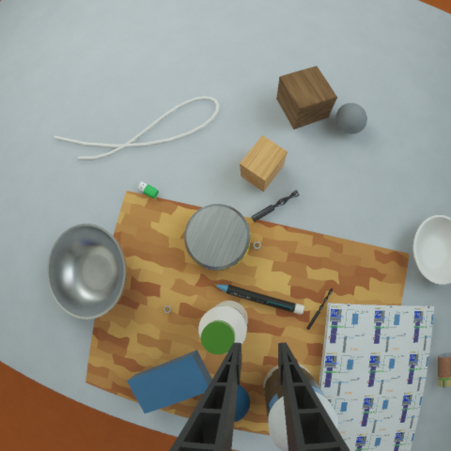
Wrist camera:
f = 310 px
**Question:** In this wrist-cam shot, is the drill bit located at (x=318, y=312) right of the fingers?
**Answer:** Yes.

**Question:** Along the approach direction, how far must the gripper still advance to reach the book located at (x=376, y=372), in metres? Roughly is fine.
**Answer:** Approx. 0.19 metres.

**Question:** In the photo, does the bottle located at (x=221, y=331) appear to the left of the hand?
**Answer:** Yes.

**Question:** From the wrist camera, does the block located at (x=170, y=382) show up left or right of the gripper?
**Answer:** That's left.

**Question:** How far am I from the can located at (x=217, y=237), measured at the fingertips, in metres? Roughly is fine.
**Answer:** The can located at (x=217, y=237) is 0.22 metres away.

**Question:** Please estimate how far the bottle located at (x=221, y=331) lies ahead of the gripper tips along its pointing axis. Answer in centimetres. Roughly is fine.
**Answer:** 8 centimetres along the approach axis.

